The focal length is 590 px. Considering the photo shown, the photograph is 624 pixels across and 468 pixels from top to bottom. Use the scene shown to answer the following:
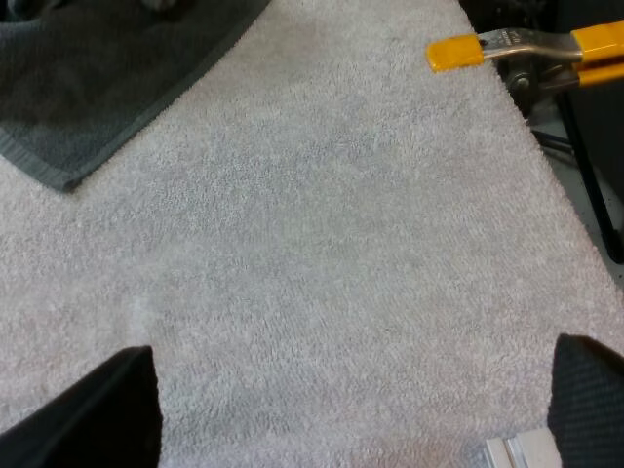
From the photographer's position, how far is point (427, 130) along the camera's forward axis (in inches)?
13.96

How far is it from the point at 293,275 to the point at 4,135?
229mm

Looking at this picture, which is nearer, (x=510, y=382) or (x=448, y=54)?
(x=510, y=382)

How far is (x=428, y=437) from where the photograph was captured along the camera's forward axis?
0.26 meters

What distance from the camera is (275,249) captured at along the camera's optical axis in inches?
12.69

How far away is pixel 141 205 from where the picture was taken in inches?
13.81

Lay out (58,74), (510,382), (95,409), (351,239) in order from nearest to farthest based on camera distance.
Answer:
(95,409) → (510,382) → (351,239) → (58,74)

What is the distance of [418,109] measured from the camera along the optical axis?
0.36m

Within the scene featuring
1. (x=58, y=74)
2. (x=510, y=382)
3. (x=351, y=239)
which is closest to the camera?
(x=510, y=382)

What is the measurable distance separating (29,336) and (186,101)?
0.582ft

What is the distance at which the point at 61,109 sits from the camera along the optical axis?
39.6 centimetres

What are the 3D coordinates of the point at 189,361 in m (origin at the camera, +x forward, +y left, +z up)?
(0.292, 0.063, -0.058)

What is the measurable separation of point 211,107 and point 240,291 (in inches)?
5.56

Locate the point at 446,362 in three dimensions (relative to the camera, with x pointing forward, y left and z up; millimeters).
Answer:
(272, -58, -54)

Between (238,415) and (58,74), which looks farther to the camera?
(58,74)

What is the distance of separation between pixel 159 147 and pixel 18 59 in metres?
0.12

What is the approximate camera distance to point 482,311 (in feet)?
0.96

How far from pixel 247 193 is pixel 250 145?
0.04 m

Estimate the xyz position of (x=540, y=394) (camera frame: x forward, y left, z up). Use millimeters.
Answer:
(257, -95, -65)

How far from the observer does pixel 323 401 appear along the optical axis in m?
0.27

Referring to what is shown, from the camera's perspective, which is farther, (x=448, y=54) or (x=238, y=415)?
(x=448, y=54)

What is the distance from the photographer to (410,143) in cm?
35.0
